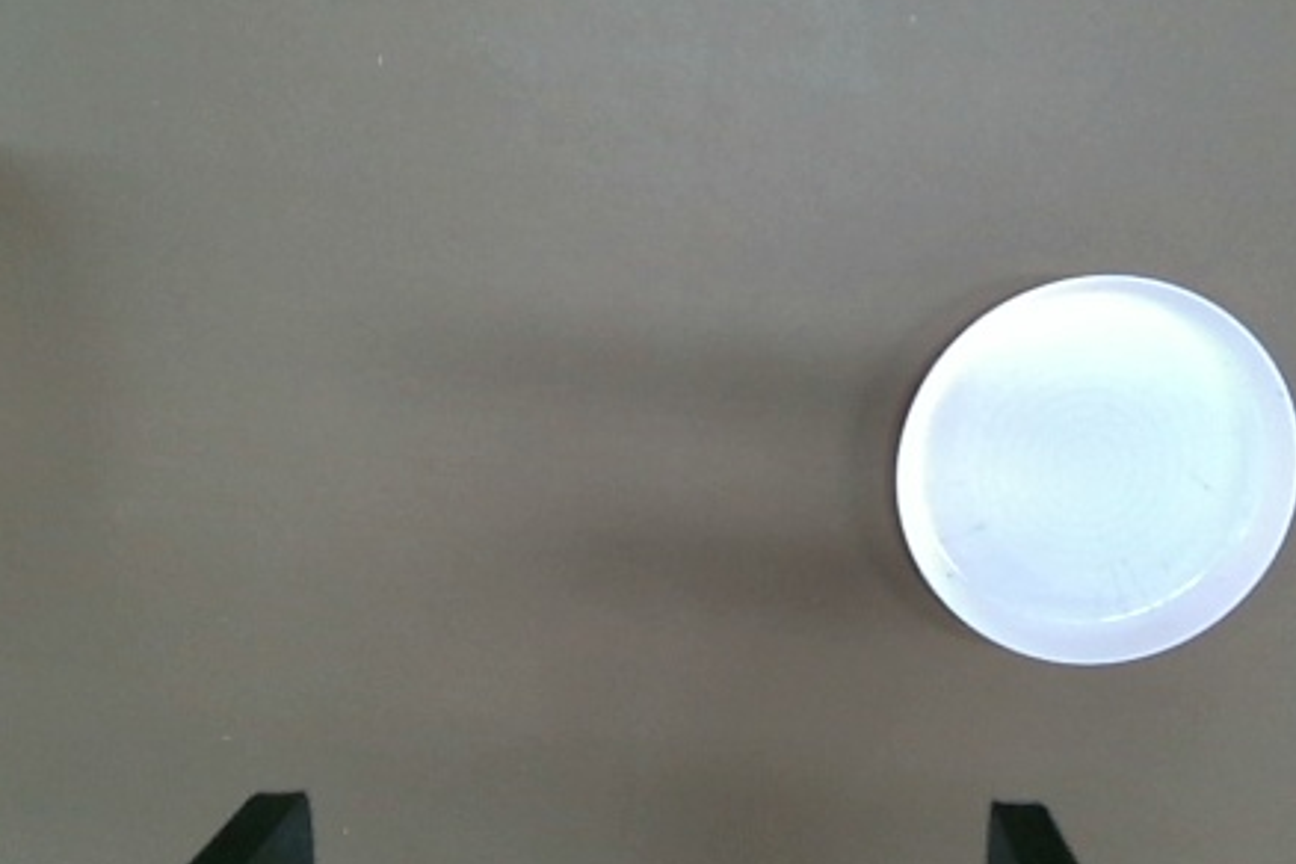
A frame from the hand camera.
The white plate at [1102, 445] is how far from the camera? Maybe 53.8 centimeters.
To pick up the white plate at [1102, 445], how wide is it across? Close to 18.5 centimeters.
